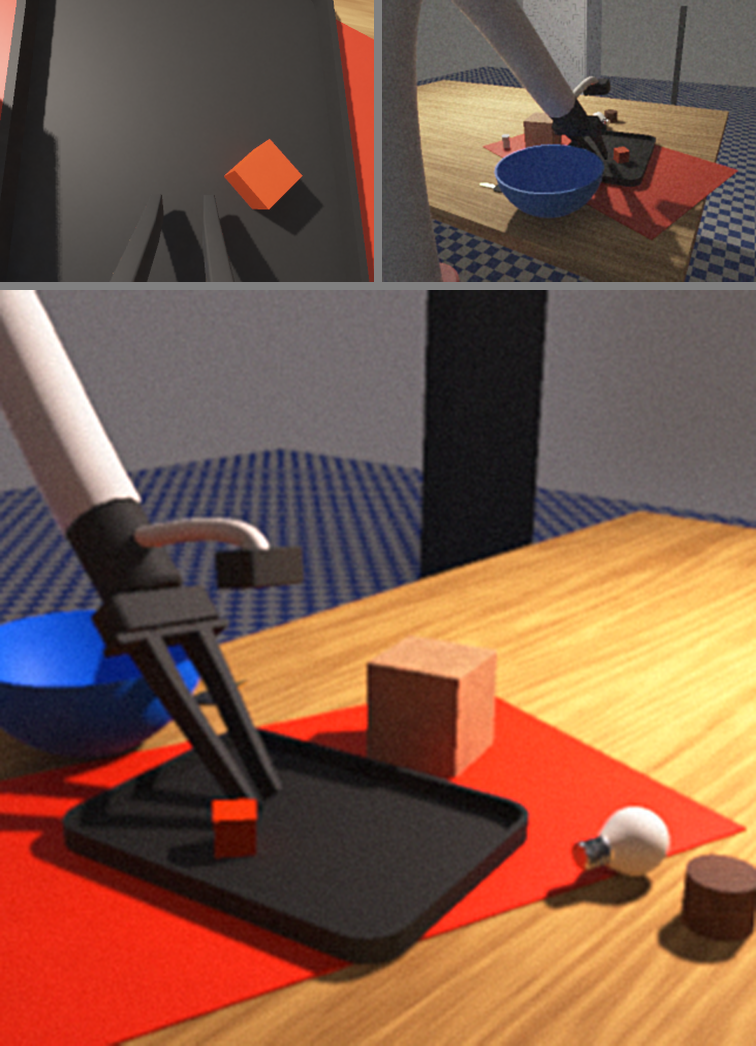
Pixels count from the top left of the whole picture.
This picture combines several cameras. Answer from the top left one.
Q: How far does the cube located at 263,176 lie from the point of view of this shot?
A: 12.3 centimeters
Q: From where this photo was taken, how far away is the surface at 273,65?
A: 16.7 centimeters
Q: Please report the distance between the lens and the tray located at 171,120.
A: 15.2 centimeters
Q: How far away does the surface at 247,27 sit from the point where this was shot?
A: 17.3 centimeters
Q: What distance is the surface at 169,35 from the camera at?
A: 16.7 centimeters
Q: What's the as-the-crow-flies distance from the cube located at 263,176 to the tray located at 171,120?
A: 6.2 centimeters
